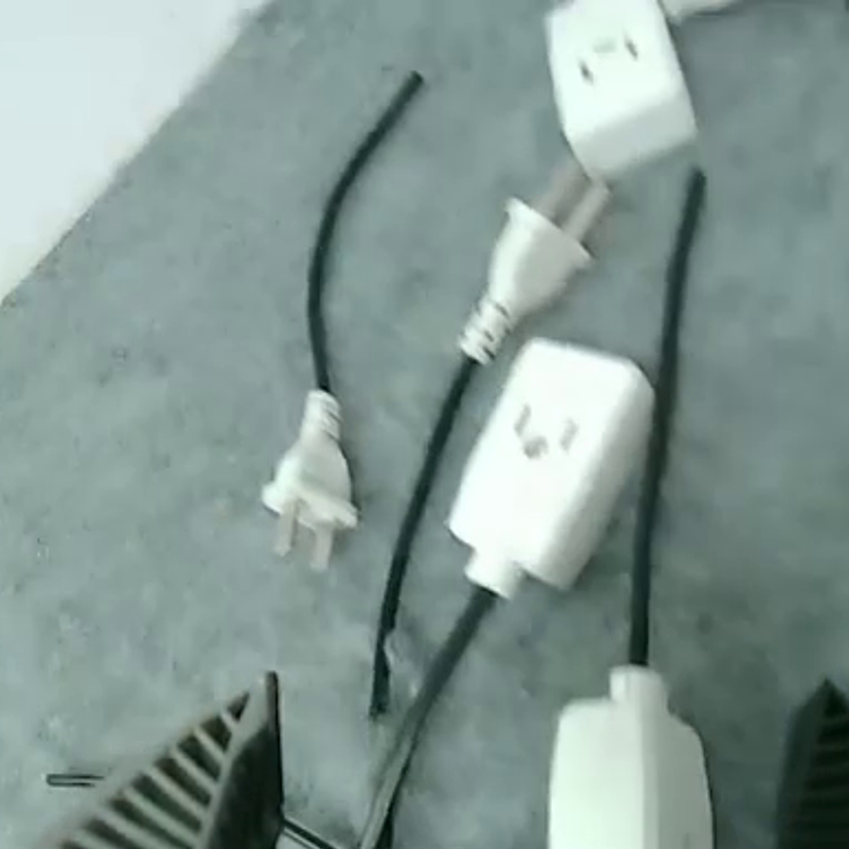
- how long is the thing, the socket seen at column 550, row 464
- ~5.0 centimeters
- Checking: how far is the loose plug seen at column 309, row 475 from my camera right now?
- ~26.3 centimeters
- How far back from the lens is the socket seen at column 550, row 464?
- ~21.8 centimeters
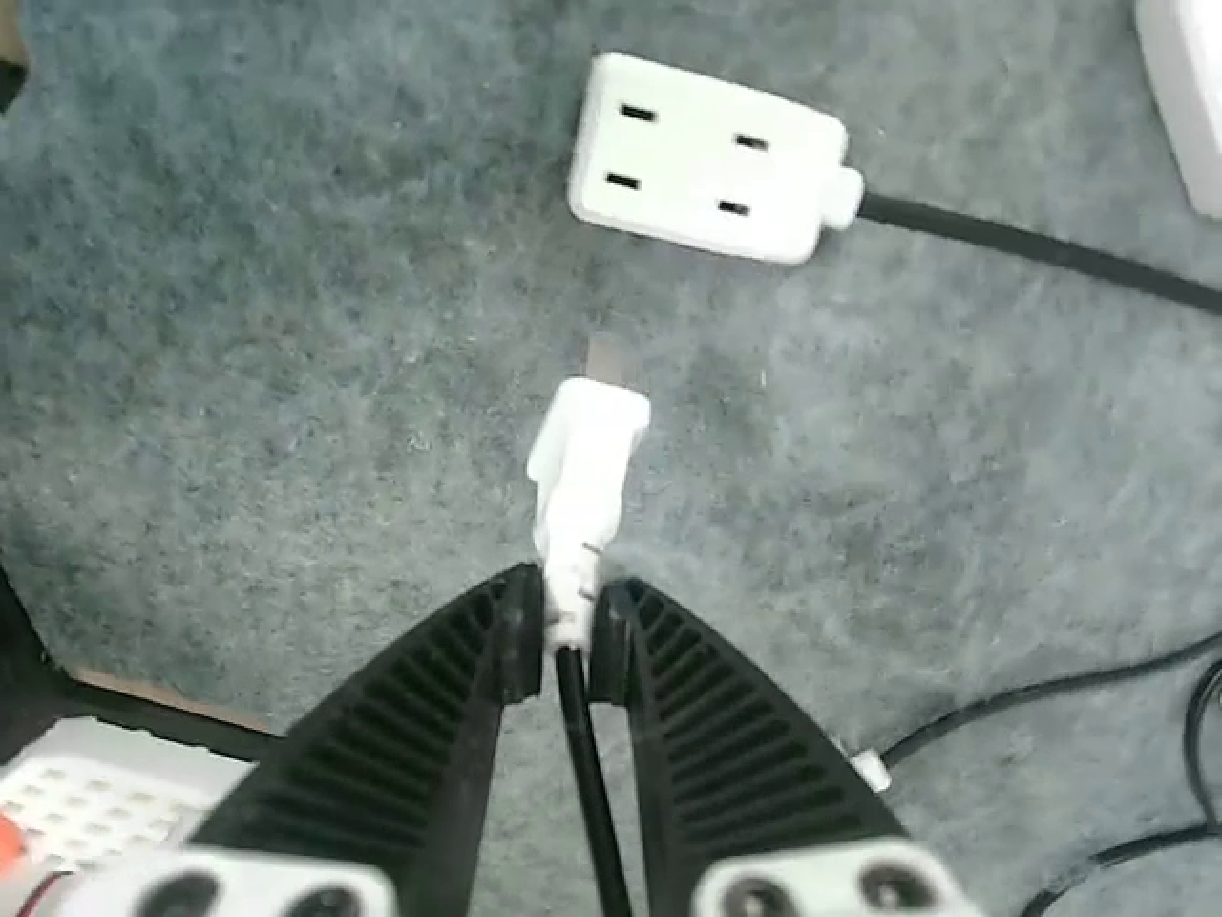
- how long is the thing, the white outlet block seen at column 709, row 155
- ~5.7 centimeters
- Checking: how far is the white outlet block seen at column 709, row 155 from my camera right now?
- ~16.0 centimeters
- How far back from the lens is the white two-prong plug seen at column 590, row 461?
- ~14.1 centimeters
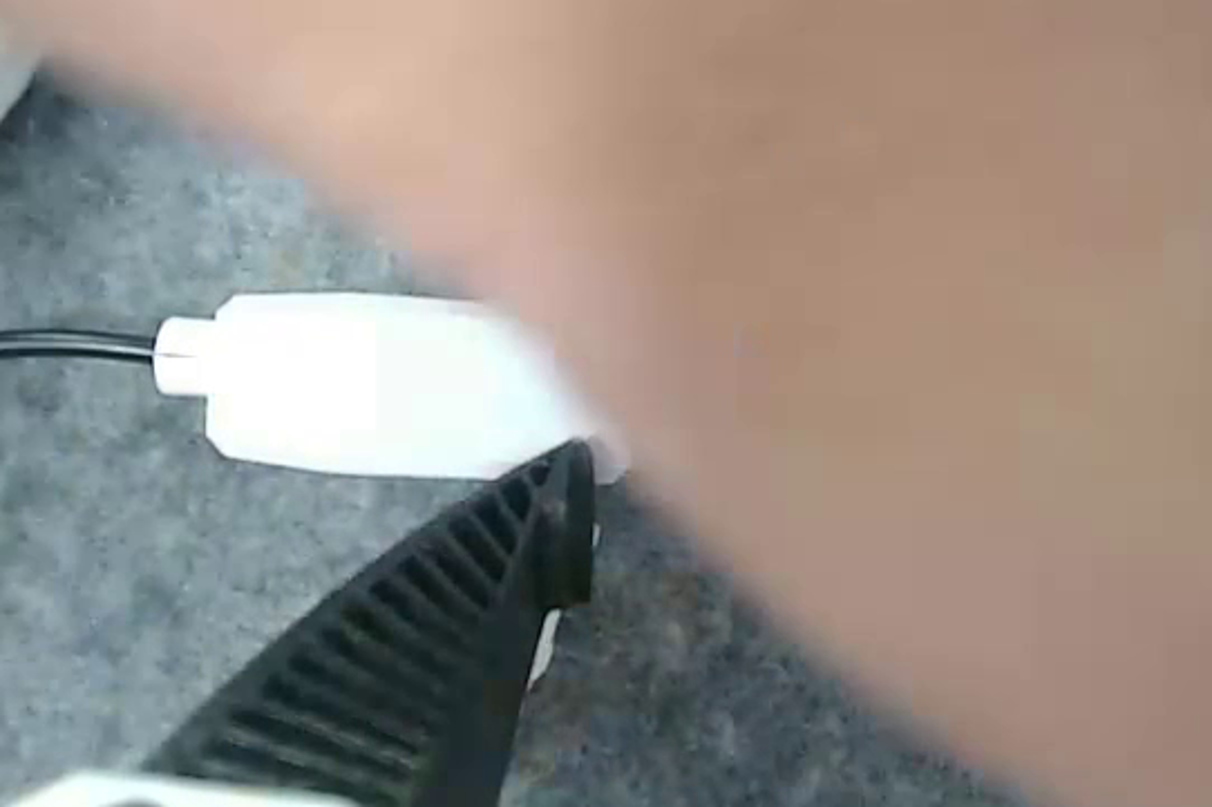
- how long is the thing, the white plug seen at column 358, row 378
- ~5.6 centimeters
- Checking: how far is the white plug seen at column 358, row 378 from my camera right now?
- ~13.7 centimeters
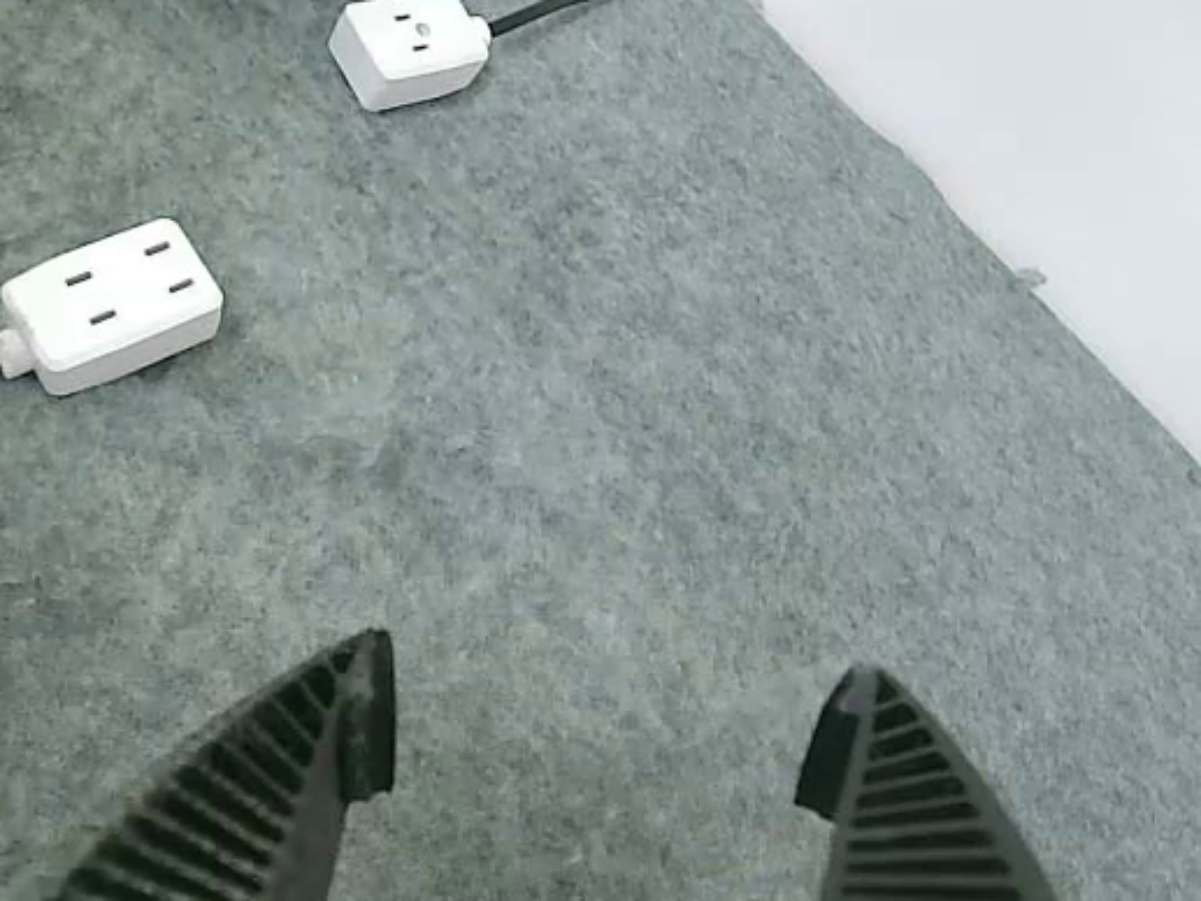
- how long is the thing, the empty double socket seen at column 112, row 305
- ~5.0 centimeters
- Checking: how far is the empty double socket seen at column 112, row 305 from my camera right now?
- ~26.1 centimeters
